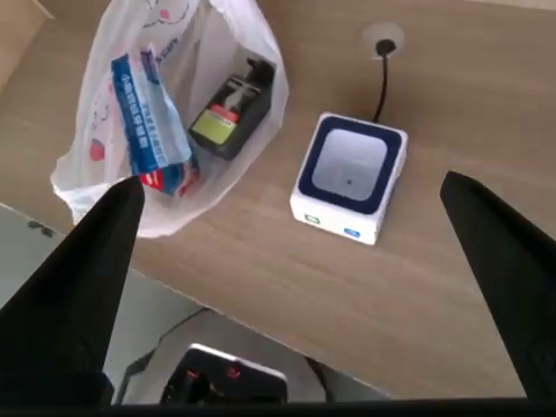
### How far apart, point to point, are point (402, 270) and point (355, 358) (cm)?
Approximately 10.3 cm.

### How far apart, point to point, are point (331, 148) and point (234, 236) (cm)?
Approximately 15.5 cm.

### How far apart, point to point, are point (75, 80) and point (476, 301) (cm)?
Approximately 63.8 cm.

### Relative to the camera, is point (234, 236) nearer than point (355, 358)? (yes/no)
No.

### Which is the more faraway one, point (75, 80) or point (402, 270)?
Point (75, 80).

### For this image, determine the depth of point (331, 148). Use cm.
Approximately 39.5 cm.

